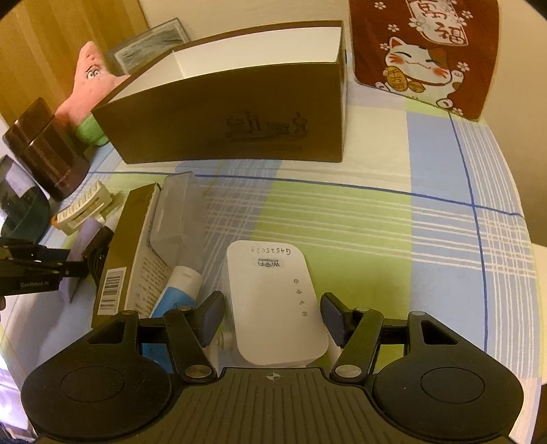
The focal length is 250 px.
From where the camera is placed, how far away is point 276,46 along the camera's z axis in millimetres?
362

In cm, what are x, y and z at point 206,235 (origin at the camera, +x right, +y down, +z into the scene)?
(-6.7, -0.1, 25.4)

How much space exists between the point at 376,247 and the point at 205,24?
705mm

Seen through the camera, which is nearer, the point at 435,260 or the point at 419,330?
the point at 419,330

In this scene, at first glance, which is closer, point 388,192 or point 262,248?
point 262,248

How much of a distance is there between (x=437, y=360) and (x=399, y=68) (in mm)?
416

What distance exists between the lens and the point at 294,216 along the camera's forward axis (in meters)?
0.246

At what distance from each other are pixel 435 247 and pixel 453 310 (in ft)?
0.199

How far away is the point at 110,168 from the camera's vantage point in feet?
1.243

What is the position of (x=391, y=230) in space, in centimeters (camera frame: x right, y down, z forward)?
(10.8, -0.5, 21.6)

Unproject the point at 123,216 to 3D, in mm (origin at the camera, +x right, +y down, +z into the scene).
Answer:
(-139, -19, 209)

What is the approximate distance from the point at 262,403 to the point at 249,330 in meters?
0.071

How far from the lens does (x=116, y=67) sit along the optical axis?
0.450 metres

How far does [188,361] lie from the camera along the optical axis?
0.061m

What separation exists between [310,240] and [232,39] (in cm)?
40.4

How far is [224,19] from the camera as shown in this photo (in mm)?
478

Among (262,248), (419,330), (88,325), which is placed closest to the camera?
(419,330)

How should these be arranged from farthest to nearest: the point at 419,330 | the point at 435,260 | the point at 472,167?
the point at 472,167 > the point at 435,260 > the point at 419,330

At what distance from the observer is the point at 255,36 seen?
35.1 centimetres

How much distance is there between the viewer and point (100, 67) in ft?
1.238

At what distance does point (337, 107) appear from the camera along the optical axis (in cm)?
21.3

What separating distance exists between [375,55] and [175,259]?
1.339 ft

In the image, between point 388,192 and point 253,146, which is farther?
point 253,146
